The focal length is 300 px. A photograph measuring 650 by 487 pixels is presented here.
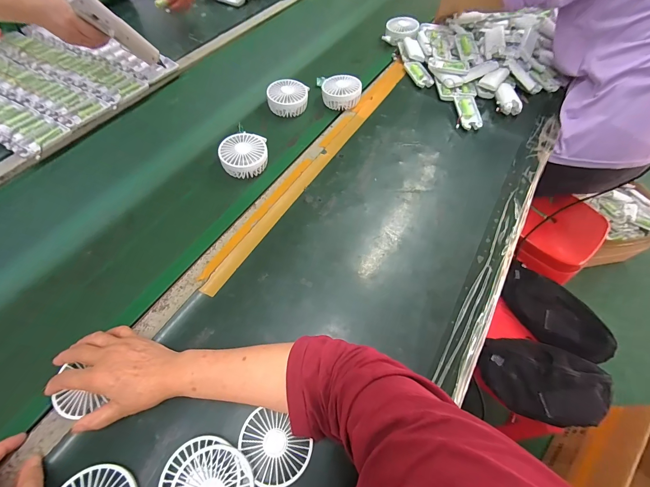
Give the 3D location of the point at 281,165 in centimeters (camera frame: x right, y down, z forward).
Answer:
(-8.6, -15.5, 59.9)

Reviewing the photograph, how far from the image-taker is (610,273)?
4.403 feet

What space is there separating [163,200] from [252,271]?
0.758 feet

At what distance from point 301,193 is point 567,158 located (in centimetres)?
65.7

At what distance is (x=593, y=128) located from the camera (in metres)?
0.669

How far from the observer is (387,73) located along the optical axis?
780 mm

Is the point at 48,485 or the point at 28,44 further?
the point at 28,44

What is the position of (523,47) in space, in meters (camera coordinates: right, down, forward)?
(0.499, -0.493, 0.759)

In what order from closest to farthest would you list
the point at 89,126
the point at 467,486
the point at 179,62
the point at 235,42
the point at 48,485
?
the point at 467,486 → the point at 48,485 → the point at 89,126 → the point at 179,62 → the point at 235,42

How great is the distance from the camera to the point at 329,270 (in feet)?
1.617

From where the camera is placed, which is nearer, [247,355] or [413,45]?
[247,355]

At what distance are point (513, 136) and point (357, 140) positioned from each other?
36.2 cm

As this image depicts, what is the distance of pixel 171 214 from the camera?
1.796 ft

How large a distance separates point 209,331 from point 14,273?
0.321m

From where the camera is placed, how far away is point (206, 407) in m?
0.382

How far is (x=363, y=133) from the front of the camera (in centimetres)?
65.9

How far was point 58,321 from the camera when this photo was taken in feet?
1.600

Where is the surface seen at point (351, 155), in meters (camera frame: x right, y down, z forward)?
(0.055, -0.181, 0.620)

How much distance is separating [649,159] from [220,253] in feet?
3.092

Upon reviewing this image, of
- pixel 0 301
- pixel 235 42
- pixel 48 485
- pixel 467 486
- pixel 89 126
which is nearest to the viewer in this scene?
pixel 467 486

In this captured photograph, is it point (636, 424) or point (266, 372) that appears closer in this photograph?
point (266, 372)

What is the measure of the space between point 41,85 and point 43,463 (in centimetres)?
76.4

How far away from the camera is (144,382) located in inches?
13.93
